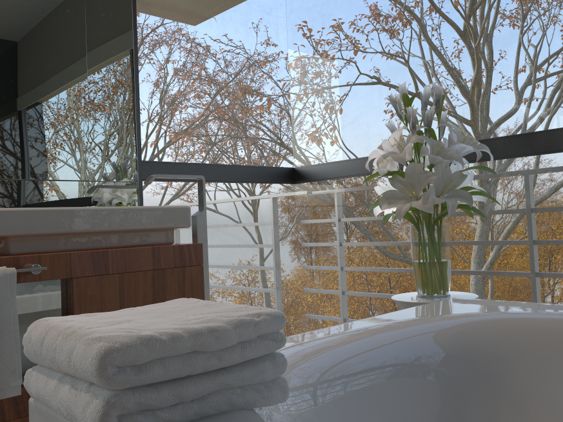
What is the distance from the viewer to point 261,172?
3063 mm

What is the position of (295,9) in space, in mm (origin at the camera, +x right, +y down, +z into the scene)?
(149, -2115, 5938)

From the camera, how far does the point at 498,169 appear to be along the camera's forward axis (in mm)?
15830

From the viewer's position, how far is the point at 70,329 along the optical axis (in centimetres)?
82

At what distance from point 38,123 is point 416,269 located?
60.9 inches

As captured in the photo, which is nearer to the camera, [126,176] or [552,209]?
[126,176]

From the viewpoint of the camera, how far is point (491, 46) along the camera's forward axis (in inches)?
562

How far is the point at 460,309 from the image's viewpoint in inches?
62.8

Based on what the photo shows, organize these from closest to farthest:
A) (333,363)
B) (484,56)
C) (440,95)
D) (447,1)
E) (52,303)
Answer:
(333,363) < (52,303) < (440,95) < (447,1) < (484,56)

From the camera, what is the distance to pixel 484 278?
45.9 feet

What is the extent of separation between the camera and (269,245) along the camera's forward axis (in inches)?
337

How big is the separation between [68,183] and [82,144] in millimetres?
173

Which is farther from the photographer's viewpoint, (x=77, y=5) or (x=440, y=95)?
(x=77, y=5)

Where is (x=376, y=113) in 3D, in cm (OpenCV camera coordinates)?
(87, -90, 521)

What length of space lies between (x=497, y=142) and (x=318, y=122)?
3.55 metres

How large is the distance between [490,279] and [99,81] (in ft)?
133

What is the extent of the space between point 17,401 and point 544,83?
17765mm

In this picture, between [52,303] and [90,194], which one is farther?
[90,194]

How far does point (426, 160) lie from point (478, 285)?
13210 millimetres

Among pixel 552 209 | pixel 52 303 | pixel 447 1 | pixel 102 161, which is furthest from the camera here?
pixel 552 209

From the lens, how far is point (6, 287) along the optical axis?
163 cm

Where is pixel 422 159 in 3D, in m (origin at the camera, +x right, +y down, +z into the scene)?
(0.53, -0.19, 2.14)

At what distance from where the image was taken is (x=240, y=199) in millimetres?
8149
